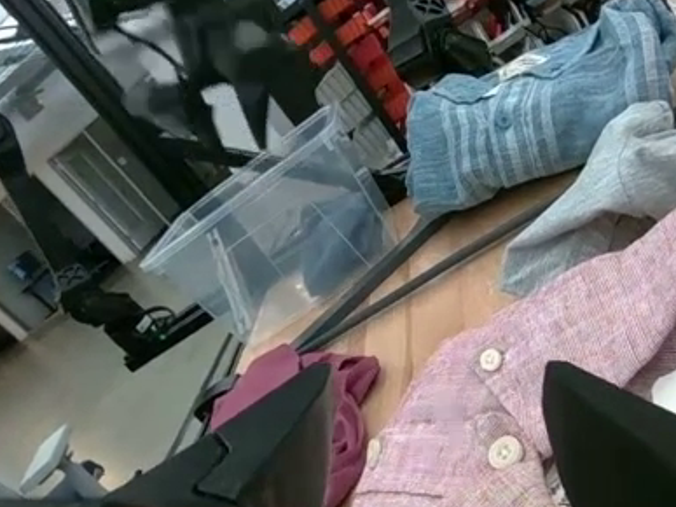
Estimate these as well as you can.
Still short of the shirt at 505,126 after the jaws advance 40 in straight ahead?
no

Still short of the cloth at 655,163 after the jaws advance 20 in straight ahead?
no

With a tolerance of 2 in, is the gripper pointed at the shirt at 505,126?
no

Is the cloth at 655,163 on the gripper's right or left side?
Hmm, right.

To line the tool tip up with the cloth at 655,163, do you move up or down in the image?
Up, in the image.

